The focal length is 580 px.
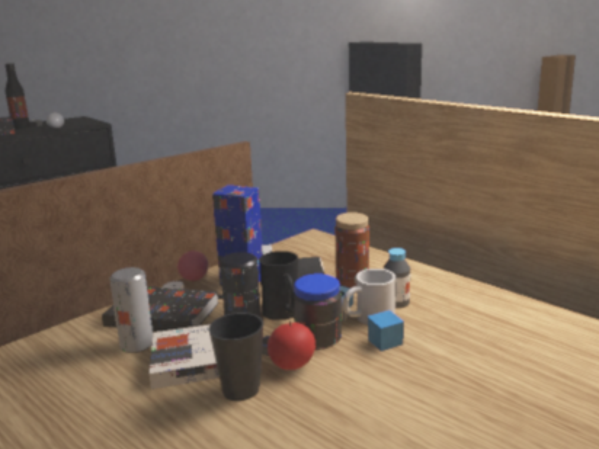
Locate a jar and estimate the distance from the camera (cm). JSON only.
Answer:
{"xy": [351, 247], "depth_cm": 114.5}

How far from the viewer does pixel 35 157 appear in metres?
2.126

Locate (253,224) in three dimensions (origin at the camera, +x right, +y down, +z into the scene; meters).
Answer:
(-0.091, 0.000, 1.175)

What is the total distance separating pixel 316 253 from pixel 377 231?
257 mm

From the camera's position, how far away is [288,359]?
891mm

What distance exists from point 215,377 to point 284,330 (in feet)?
0.411

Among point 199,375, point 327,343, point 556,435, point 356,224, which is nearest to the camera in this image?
point 556,435

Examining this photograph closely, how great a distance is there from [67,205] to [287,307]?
58.8 centimetres

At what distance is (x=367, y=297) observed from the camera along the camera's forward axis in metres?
1.021

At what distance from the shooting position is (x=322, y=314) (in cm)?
94.5

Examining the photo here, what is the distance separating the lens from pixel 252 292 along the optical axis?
40.88 inches

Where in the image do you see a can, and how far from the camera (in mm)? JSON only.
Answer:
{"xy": [131, 310], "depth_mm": 968}

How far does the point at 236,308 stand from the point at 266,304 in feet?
0.200

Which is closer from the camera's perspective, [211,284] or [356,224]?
[356,224]

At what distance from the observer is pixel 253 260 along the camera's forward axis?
1031 millimetres

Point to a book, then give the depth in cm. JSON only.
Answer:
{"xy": [173, 308], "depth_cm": 108.6}

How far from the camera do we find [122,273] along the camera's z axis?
973mm

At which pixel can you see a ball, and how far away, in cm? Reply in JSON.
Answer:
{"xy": [192, 266], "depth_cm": 121.6}

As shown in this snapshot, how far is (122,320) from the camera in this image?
97.5 centimetres

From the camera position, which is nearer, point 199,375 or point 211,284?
point 199,375

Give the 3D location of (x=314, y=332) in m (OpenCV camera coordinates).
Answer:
(0.026, 0.176, 0.956)
